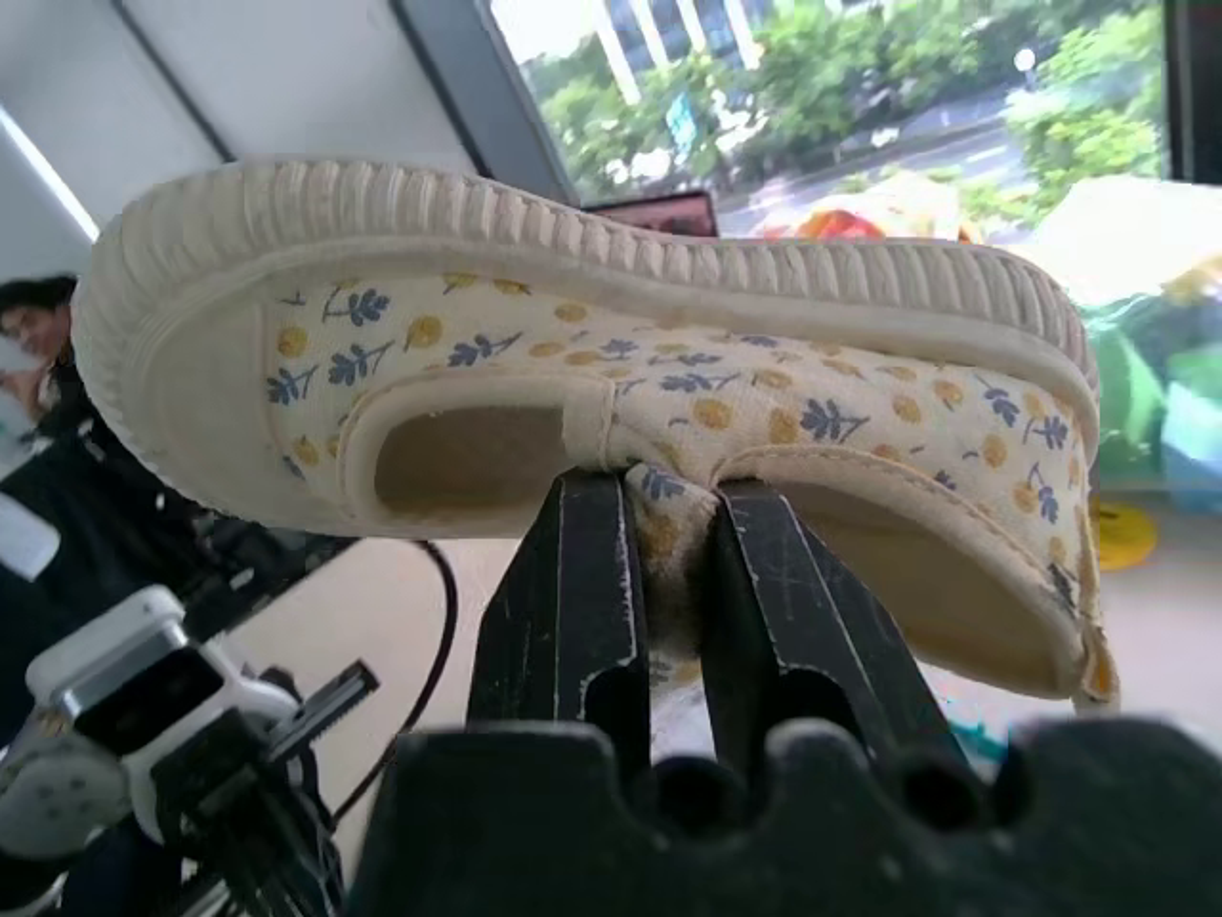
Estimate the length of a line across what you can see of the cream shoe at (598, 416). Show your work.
Actual size: about 18.7 cm
Edge pixels: (78, 345), (1088, 484)
Apparent size = sqrt((1088 - 78)^2 + (484 - 345)^2) = 1020 px
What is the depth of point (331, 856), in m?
0.259
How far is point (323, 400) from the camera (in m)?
0.133
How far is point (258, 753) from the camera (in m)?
0.273
